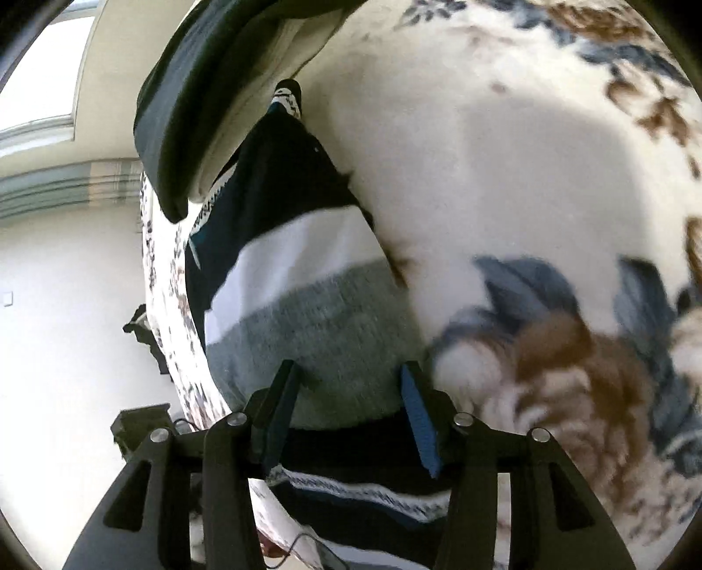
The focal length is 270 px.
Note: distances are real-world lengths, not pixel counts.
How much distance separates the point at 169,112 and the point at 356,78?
0.164 metres

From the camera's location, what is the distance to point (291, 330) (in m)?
0.134

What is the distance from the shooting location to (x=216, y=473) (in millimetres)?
53

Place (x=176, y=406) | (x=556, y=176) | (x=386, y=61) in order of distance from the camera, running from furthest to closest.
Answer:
(x=176, y=406), (x=386, y=61), (x=556, y=176)

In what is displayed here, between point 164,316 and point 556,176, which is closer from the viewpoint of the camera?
point 556,176

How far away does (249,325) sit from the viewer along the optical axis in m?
0.143

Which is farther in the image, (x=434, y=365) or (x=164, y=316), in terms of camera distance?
(x=164, y=316)

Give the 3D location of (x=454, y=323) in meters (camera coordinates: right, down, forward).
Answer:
(0.052, 0.015, 0.141)

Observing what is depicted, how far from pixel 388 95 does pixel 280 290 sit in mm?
135

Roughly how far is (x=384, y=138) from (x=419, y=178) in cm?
3.6

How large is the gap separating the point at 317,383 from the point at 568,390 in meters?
0.130

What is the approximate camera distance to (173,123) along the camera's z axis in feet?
0.539

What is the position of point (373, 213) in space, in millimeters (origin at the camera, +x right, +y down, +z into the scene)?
(10, -51, 163)

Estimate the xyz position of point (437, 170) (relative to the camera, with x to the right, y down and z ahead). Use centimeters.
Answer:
(4.3, -6.7, 13.3)

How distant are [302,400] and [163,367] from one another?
183.8 cm

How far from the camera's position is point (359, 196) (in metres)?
0.166

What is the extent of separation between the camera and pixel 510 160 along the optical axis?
10.8cm

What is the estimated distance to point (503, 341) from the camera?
125 mm

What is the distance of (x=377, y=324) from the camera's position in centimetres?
13.4

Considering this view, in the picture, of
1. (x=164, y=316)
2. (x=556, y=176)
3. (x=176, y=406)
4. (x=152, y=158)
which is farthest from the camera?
(x=176, y=406)

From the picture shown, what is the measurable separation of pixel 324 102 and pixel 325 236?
119mm

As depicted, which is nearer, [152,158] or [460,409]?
[460,409]

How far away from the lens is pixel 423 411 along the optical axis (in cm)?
9.0
